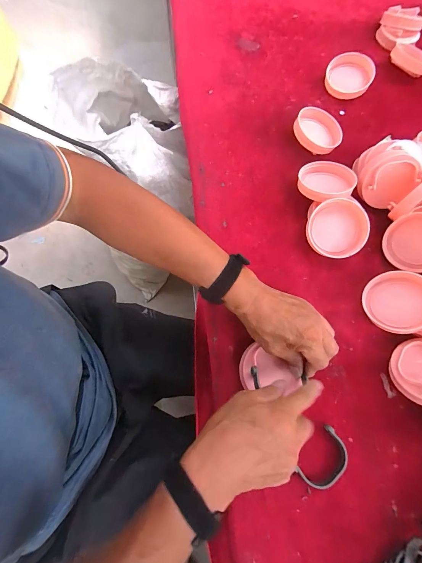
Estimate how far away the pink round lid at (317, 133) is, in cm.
52.0
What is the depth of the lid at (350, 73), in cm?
56.2
